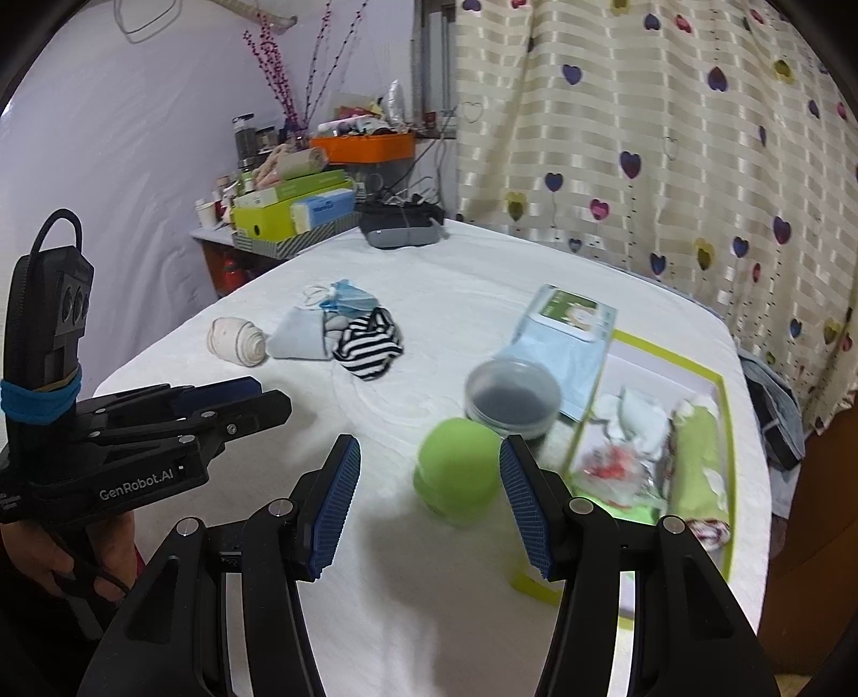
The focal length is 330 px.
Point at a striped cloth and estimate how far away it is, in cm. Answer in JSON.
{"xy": [370, 342], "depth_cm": 31.6}
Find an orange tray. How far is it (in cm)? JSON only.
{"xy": [397, 146], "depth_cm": 77.1}
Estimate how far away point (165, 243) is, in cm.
84.0
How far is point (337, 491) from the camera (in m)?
0.090
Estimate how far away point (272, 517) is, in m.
0.070
